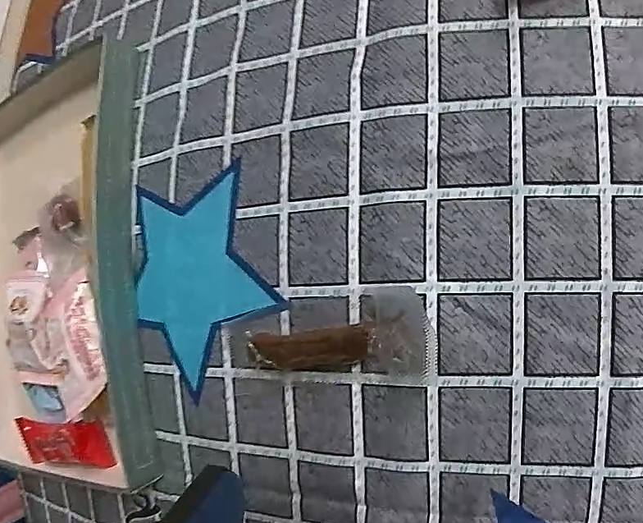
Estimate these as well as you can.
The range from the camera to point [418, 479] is 23.0 cm.
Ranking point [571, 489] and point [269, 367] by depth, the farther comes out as point [269, 367].
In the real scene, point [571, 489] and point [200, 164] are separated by 26.8 cm, point to point.
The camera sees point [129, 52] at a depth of 31.9 cm.
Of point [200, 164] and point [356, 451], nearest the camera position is point [356, 451].
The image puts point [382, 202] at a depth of 24.2 cm.
